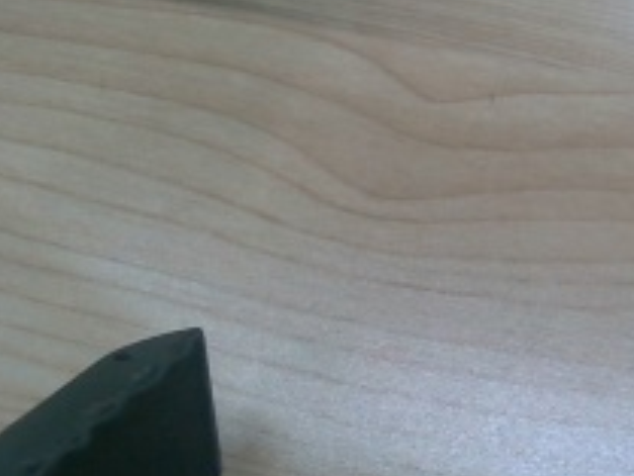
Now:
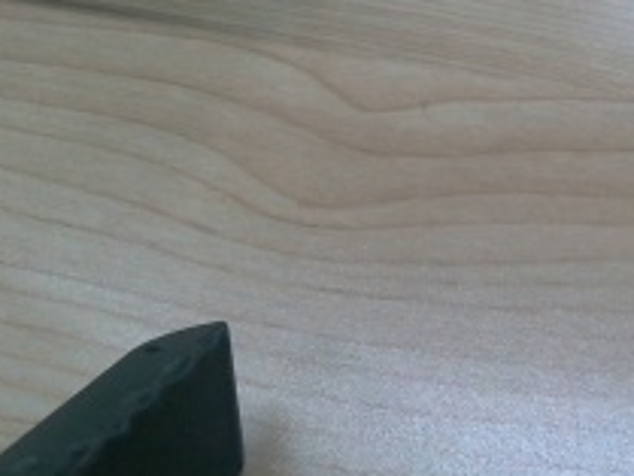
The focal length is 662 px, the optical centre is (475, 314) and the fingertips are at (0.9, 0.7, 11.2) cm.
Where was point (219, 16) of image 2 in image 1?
[280, 1]
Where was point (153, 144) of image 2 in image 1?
[217, 130]
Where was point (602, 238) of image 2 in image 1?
out of view
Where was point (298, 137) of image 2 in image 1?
[364, 127]
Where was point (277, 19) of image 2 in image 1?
[339, 6]
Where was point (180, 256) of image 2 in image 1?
[246, 245]
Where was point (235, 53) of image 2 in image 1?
[297, 39]
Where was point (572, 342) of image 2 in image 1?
out of view
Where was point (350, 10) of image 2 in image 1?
out of view
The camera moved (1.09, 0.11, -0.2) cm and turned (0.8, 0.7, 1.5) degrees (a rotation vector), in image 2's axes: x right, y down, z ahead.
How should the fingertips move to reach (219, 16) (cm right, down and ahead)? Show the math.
Match in image 1: (280, 1)
Lens distortion: small
With the camera's turn undone = (280, 1) rotated by (-0.8, -0.7, -1.5) degrees = (264, 16)
Disparity in x = 264 - 219 = 45 px
Pixels from centre = 264 - 475 = -211 px
Depth = (focal length * move right - pixels from centre * move ahead) / disparity = (662 * 1.09 - (-211) * (-0.2)) / 45 = (721.58 - 42.2) / 45 = 679.38 / 45 = 15.1 cm
Right of the camera = (x - centre x) * depth / focal length = (219 - 475) * 15.1 / 662 = -5.8 cm
Down from the camera = (y - centre y) * depth / focal length = (16 - 314) * 15.1 / 662 = -6.8 cm
Offset = (right, down, depth) - fingertips = (-5.8, -6.8, 15.1) - (0.9, 0.7, 11.2) = (-6.7, -7.5, 3.9) cm
Between the fingers? no
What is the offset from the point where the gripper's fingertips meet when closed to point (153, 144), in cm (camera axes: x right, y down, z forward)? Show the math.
Match in image 1: (217, 130)
Lens distortion: small
With the camera's turn undone = (217, 130) rotated by (-0.8, -0.7, -1.5) degrees = (204, 146)
Disparity in x = 204 - 153 = 51 px
Pixels from centre = 204 - 475 = -271 px
Depth = (focal length * move right - pixels from centre * move ahead) / disparity = (662 * 1.09 - (-271) * (-0.2)) / 51 = (721.58 - 54.2) / 51 = 667.38 / 51 = 13.1 cm
Right of the camera = (x - centre x) * depth / focal length = (153 - 475) * 13.1 / 662 = -6.4 cm
Down from the camera = (y - centre y) * depth / focal length = (144 - 314) * 13.1 / 662 = -3.4 cm
Offset = (right, down, depth) - fingertips = (-6.4, -3.4, 13.1) - (0.9, 0.7, 11.2) = (-7.3, -4.1, 1.9) cm
Between the fingers? no
